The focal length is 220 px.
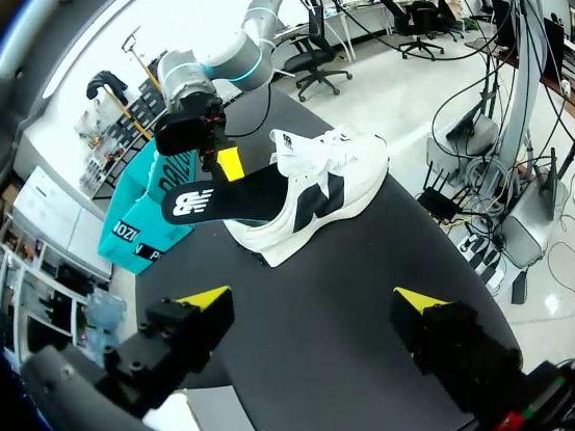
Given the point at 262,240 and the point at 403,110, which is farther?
the point at 403,110

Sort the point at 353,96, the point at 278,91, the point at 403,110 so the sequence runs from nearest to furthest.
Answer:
the point at 278,91
the point at 403,110
the point at 353,96

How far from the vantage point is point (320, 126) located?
503mm

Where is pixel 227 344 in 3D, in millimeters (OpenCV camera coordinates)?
(-107, 218, 317)

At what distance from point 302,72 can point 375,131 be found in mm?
1977

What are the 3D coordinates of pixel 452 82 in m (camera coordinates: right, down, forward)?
(1.609, -1.353, 1.411)

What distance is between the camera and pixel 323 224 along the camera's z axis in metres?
0.346

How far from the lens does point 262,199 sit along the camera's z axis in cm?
28.3

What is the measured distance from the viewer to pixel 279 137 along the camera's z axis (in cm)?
26.1

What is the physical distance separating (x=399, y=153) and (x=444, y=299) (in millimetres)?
1302

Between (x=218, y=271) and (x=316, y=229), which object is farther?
(x=218, y=271)

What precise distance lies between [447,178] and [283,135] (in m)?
0.952

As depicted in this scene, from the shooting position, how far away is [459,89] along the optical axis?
1.332 m

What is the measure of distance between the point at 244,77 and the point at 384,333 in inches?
19.33

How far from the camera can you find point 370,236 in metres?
0.310

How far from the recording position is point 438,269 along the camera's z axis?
0.238m

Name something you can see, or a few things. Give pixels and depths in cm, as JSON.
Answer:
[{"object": "shoe", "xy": [325, 184], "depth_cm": 30.4}]

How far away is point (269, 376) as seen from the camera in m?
0.261
